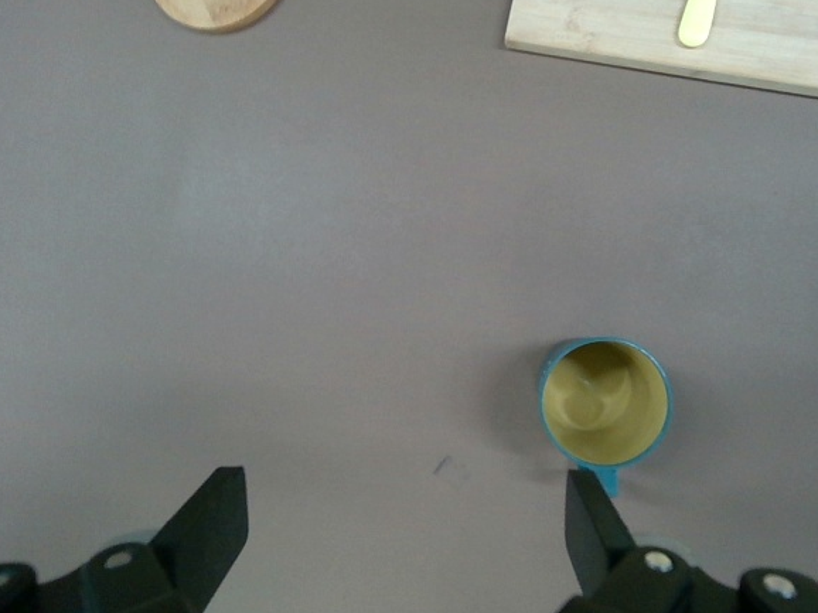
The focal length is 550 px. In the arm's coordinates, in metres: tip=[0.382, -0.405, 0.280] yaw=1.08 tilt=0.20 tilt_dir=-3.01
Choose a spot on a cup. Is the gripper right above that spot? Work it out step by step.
Cup: at (603, 385)
Going straight down, the gripper lands at: (471, 395)
Error right in the image ≈ 0.105 m
Error up in the image ≈ 0.006 m
Image right, in the arm's axes = (cos(yaw), sin(yaw)) = (cos(1.08), sin(1.08)) = (0.471, 0.882)
Image up, in the arm's axes = (-sin(yaw), cos(yaw)) = (-0.882, 0.471)
Move = error right * image right + error up * image up = 0.105 * (0.471, 0.882) + 0.006 * (-0.882, 0.471) = (0.044, 0.095) m
New position = tip + move = (0.382, -0.405) + (0.044, 0.095) = (0.426, -0.310) m
Length of the move = sqrt(0.044^2 + 0.095^2) = 0.105 m
Lined up (within 0.02 m)? 0.105 >= 0.02, so no
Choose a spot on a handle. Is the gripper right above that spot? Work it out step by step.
Handle: at (695, 26)
Going straight down, the gripper lands at: (471, 395)
Error right in the image ≈ 0.182 m
Error up in the image ≈ 0.283 m
Image right, in the arm's axes = (cos(yaw), sin(yaw)) = (cos(1.08), sin(1.08)) = (0.471, 0.882)
Image up, in the arm's axes = (-sin(yaw), cos(yaw)) = (-0.882, 0.471)
Move = error right * image right + error up * image up = 0.182 * (0.471, 0.882) + 0.283 * (-0.882, 0.471) = (-0.164, 0.294) m
New position = tip + move = (0.382, -0.405) + (-0.164, 0.294) = (0.218, -0.111) m
Length of the move = sqrt((-0.164)^2 + 0.294^2) = 0.337 m
Lined up (within 0.02 m)? 0.337 >= 0.02, so no
